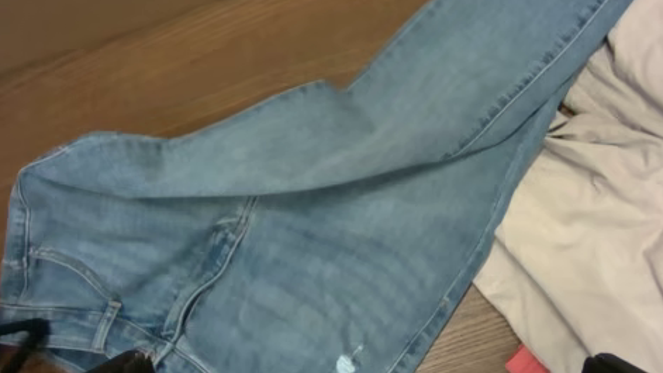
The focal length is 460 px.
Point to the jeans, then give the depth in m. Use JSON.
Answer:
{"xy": [272, 241], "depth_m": 0.464}

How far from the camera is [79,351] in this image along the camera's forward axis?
1.551ft

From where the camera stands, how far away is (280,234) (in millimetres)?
463

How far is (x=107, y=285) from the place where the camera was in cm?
47.8

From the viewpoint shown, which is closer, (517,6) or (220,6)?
(517,6)

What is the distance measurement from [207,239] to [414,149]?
22.3cm

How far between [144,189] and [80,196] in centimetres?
6.3

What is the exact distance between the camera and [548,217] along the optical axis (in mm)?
387

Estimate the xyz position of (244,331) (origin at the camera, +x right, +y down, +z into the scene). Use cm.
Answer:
(-8.4, 14.1, 44.4)

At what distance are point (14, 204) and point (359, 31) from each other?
0.387m

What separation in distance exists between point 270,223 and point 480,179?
0.209 metres

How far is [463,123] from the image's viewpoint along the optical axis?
445mm

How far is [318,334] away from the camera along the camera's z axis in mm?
426

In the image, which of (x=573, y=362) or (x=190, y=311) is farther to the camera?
(x=190, y=311)

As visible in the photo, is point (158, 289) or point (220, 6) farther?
point (220, 6)

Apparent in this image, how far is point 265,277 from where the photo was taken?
45.7cm

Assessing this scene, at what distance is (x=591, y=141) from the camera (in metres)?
0.397

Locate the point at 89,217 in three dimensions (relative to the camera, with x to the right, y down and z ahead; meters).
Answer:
(-0.223, 0.029, 0.437)
